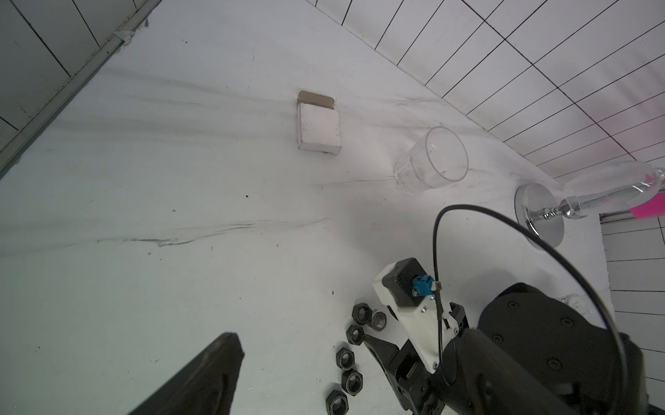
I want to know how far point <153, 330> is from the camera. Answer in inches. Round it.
9 in

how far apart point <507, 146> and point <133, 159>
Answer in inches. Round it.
29 in

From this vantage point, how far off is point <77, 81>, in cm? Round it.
28 cm

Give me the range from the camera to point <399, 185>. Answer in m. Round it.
0.40 m

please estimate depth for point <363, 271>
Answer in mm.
338 mm

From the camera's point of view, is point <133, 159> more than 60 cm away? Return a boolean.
false

